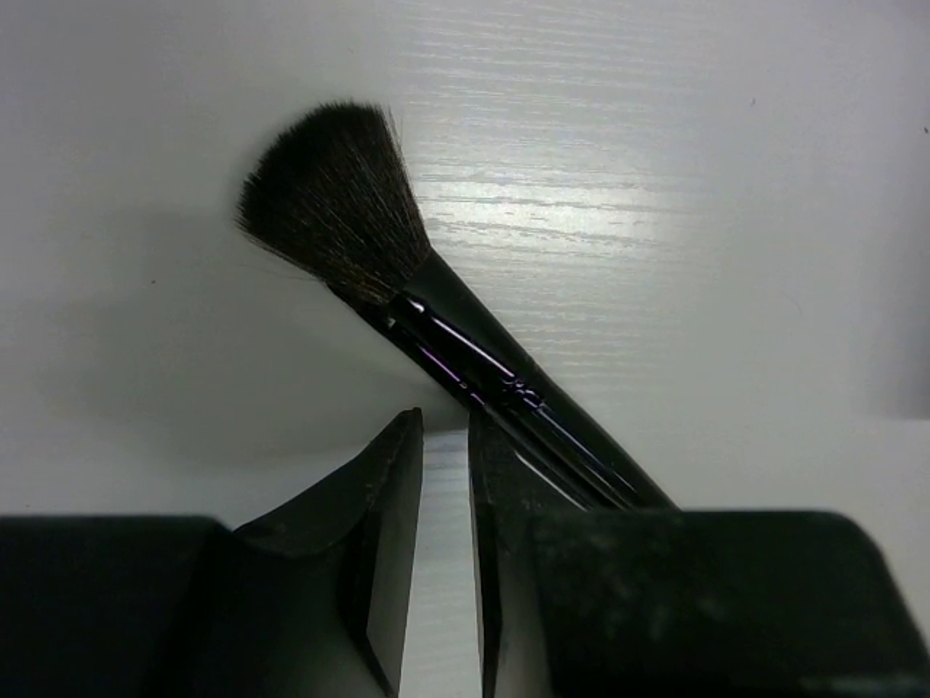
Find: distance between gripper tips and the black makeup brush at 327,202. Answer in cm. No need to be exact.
6
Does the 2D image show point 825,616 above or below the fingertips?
below
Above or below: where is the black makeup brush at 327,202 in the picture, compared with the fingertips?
above
